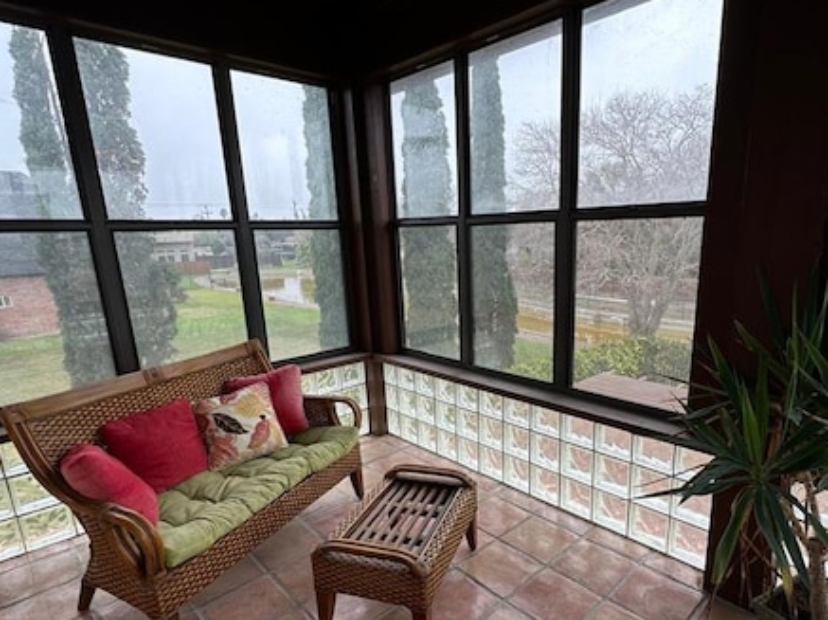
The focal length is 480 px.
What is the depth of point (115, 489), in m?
1.752
